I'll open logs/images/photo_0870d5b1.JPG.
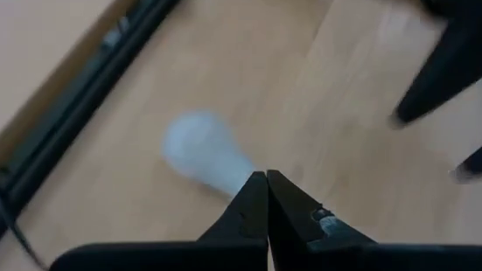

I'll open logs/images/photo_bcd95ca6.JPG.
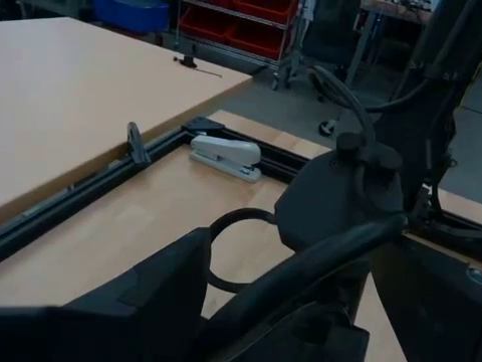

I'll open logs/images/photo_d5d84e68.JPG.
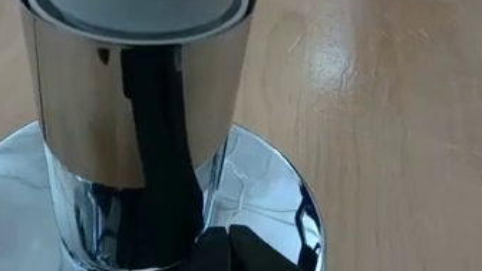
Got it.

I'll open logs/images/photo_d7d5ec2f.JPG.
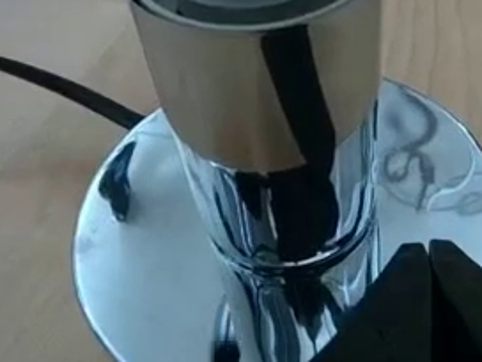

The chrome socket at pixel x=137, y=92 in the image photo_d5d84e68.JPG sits 8.1cm from the camera.
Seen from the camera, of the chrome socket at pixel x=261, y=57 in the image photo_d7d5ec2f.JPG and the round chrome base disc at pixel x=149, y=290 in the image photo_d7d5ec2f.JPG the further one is the round chrome base disc.
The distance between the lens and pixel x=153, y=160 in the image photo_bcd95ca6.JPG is 50.0cm.
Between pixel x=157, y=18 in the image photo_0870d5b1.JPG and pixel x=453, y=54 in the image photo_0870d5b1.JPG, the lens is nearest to pixel x=453, y=54 in the image photo_0870d5b1.JPG.
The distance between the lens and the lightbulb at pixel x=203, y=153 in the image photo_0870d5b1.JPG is 25.5cm.
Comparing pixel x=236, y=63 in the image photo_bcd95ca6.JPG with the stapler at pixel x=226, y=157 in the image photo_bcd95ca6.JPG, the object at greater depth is pixel x=236, y=63 in the image photo_bcd95ca6.JPG.
